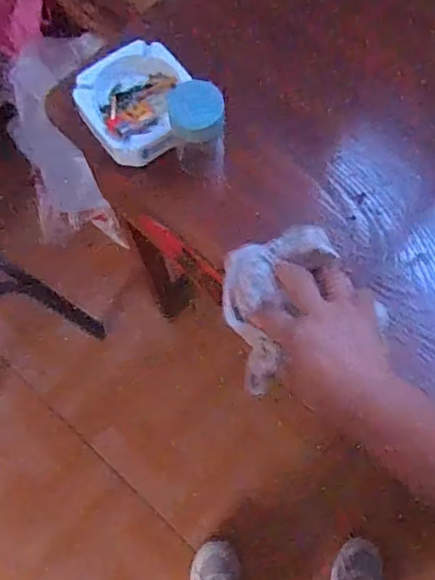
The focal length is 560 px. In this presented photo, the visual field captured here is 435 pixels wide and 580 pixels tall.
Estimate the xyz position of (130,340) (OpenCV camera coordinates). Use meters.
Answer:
(-0.193, 0.113, 1.225)

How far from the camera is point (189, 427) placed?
129.9 centimetres

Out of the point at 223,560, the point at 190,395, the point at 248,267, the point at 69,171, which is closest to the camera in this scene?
the point at 248,267

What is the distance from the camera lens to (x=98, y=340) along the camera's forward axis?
1.220m

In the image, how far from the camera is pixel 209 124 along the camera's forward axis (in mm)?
512

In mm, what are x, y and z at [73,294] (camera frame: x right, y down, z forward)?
(-309, 12, 1200)

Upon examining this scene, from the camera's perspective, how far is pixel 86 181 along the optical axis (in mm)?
1163

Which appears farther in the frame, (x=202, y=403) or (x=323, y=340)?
(x=202, y=403)

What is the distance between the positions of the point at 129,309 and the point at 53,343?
0.595 ft

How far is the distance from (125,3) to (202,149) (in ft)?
2.153

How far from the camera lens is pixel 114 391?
124.8 cm

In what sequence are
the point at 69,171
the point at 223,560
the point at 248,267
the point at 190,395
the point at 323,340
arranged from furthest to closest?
the point at 190,395 > the point at 69,171 > the point at 223,560 > the point at 248,267 > the point at 323,340

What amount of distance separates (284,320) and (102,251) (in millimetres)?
811

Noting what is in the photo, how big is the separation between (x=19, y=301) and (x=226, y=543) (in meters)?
0.651

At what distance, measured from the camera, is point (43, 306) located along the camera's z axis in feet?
3.793

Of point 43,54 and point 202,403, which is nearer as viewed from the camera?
point 43,54

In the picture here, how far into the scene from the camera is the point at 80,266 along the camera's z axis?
1.206 metres

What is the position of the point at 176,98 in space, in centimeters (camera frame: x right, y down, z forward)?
(-3.6, -16.8, 51.0)

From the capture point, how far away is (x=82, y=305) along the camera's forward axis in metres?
1.203

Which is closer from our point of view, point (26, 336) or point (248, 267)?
point (248, 267)

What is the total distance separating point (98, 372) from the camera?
4.060 ft

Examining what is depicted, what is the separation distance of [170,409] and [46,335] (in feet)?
1.064

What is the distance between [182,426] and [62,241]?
49.8cm
